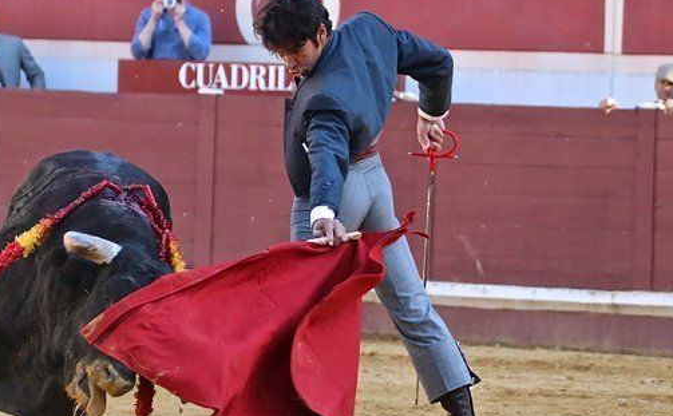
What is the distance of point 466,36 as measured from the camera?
19385 mm

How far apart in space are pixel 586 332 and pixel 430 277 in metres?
0.86

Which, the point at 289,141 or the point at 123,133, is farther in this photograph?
the point at 123,133

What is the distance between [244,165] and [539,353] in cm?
200

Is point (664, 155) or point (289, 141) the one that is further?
point (664, 155)

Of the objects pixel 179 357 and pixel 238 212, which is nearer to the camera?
pixel 179 357

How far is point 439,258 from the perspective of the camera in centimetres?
1764

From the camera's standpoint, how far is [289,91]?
18.7 meters

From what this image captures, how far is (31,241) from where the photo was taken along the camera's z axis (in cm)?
981

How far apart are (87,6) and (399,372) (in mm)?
5183

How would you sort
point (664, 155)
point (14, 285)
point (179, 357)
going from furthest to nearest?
point (664, 155)
point (14, 285)
point (179, 357)

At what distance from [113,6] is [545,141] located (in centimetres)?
343

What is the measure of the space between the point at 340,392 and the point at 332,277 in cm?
33

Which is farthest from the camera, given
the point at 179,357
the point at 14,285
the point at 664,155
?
the point at 664,155

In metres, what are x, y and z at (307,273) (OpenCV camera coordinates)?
(-0.07, 0.16, 8.46)

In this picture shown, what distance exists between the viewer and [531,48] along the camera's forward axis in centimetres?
1932

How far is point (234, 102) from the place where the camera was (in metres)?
18.0

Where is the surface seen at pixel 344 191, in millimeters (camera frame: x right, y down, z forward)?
(21, -41, 8682)

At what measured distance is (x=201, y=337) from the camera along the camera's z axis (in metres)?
8.21

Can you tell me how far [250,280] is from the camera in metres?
8.43

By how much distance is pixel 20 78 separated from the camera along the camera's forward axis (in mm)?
19427

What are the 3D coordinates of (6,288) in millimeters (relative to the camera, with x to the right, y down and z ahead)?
(-956, 232, 9790)

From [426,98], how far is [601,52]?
1016cm
